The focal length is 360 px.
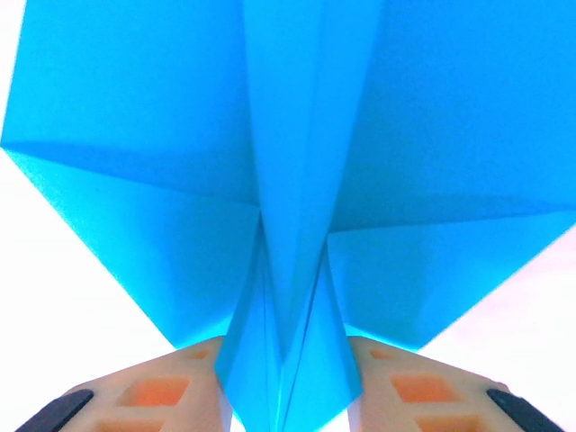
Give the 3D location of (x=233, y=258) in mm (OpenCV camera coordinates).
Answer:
(-15, 11, 98)

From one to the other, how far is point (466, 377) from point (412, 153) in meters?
0.050

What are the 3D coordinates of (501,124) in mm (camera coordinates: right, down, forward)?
(51, -23, 84)

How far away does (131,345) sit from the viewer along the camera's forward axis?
121mm

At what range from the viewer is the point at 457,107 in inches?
3.25

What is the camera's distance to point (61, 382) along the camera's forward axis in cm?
13.1

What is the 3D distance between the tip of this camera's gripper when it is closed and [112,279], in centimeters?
6.2

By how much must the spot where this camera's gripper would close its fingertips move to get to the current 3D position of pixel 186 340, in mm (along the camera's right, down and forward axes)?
(-32, 2, 17)

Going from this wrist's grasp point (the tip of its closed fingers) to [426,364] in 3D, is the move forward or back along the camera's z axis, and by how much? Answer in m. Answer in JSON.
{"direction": "back", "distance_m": 0.020}

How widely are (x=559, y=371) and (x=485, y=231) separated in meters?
0.059

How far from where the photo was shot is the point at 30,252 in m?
0.111

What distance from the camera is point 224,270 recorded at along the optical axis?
0.100 m

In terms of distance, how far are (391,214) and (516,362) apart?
2.69 inches

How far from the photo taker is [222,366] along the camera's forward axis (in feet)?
0.245

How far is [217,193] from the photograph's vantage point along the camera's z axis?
9.1 cm

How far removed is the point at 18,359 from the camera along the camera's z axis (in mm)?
129

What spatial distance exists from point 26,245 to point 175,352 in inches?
2.70

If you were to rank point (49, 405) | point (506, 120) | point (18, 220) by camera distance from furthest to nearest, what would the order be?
1. point (18, 220)
2. point (506, 120)
3. point (49, 405)

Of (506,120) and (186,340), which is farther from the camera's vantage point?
(186,340)

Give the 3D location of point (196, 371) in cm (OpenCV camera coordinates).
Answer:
(-1.8, 3.1, 7.1)

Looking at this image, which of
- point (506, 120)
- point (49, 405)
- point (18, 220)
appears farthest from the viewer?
point (18, 220)

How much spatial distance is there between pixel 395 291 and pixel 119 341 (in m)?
0.094

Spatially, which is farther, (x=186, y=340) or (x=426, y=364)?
(x=186, y=340)

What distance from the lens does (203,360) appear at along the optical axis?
0.076m

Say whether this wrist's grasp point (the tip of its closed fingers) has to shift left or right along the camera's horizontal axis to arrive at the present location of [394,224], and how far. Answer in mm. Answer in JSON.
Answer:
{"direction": "right", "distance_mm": 27}

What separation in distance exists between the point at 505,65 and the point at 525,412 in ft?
0.232

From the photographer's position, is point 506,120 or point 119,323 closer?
point 506,120
